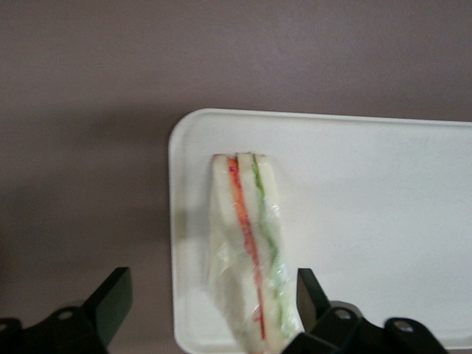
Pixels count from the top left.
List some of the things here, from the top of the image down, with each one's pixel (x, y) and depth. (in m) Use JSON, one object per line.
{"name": "white tray", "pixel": [380, 209], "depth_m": 0.280}
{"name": "wrapped sandwich", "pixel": [251, 283], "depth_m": 0.220}

